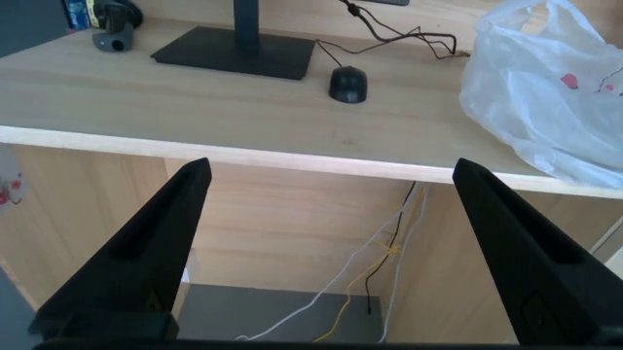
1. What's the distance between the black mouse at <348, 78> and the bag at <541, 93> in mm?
about 218 millimetres
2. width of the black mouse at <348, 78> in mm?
about 50 millimetres
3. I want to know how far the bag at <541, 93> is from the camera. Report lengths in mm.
about 315 millimetres
